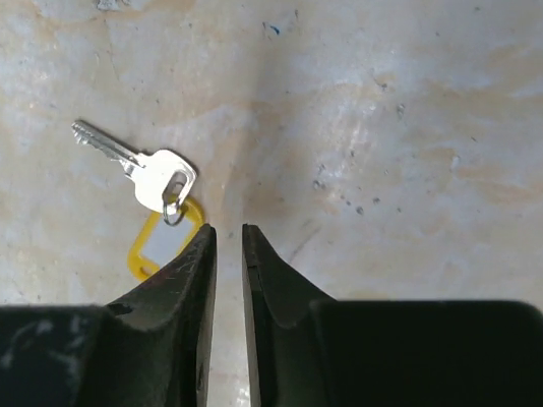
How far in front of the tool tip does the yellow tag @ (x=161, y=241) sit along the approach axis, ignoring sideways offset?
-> 0.4 inches
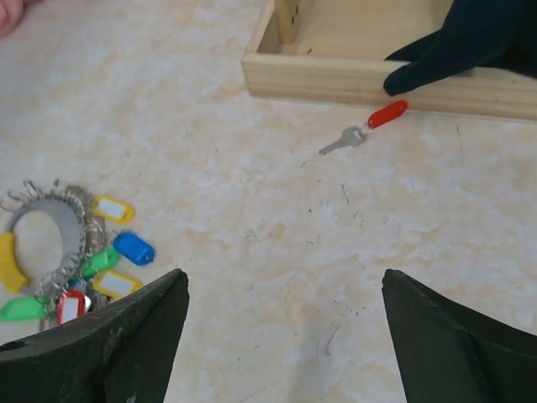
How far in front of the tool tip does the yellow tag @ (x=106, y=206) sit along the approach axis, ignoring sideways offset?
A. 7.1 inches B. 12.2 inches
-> A.
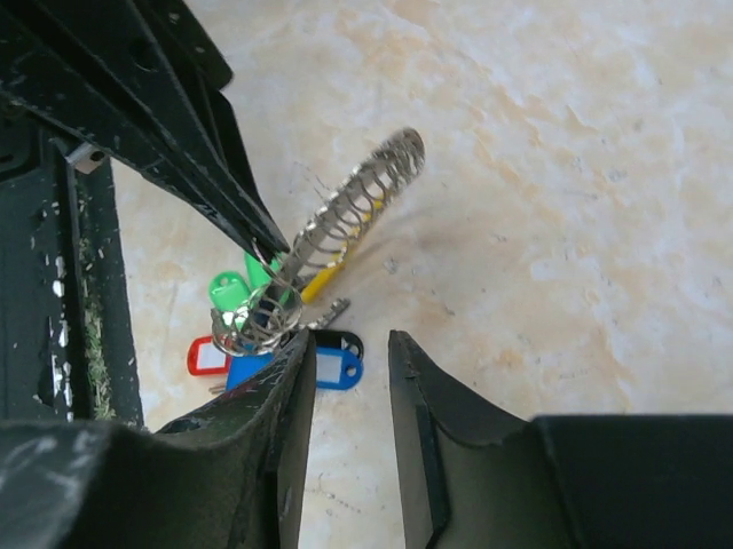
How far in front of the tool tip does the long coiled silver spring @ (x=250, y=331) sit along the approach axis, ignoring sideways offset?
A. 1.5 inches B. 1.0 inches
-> B.
